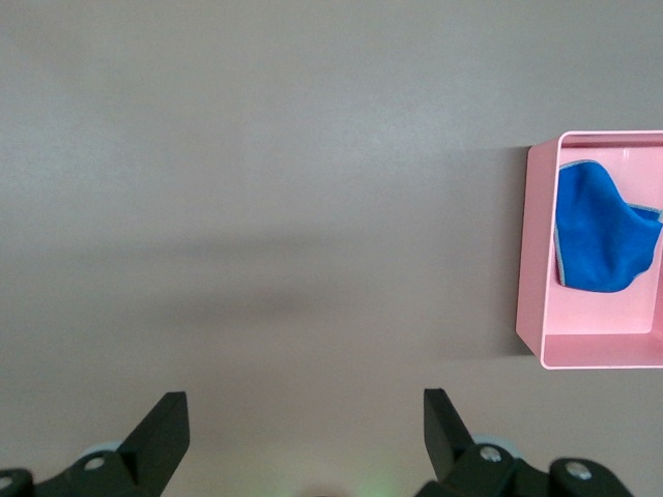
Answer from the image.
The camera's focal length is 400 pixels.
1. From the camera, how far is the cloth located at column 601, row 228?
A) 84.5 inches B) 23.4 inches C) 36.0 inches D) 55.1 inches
B
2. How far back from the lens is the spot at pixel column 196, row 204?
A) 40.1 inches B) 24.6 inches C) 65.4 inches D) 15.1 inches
B
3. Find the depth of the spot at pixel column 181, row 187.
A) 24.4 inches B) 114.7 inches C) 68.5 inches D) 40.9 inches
A
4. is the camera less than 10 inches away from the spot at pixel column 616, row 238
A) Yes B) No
B
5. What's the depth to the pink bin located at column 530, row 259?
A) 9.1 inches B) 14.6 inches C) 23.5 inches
C
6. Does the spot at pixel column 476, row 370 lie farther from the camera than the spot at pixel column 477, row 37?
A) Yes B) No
A
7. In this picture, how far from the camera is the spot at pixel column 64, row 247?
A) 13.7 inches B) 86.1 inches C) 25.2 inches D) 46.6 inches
C
